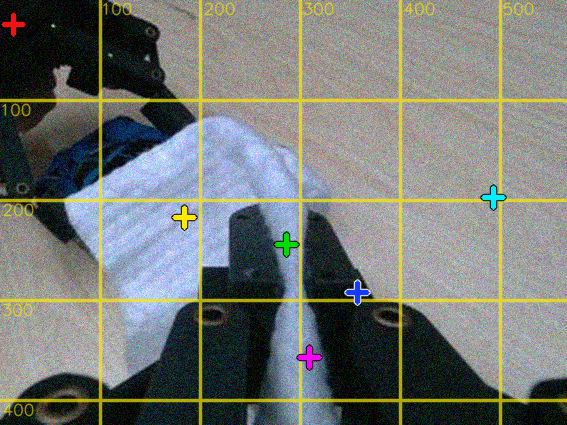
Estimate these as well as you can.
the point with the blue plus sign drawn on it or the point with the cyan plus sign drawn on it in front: The point with the blue plus sign drawn on it.
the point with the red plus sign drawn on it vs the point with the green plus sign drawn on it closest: The point with the green plus sign drawn on it.
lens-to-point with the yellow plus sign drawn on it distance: 0.119m.
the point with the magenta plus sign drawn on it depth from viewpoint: 0.074m.
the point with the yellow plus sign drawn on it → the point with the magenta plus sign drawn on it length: 0.058m.
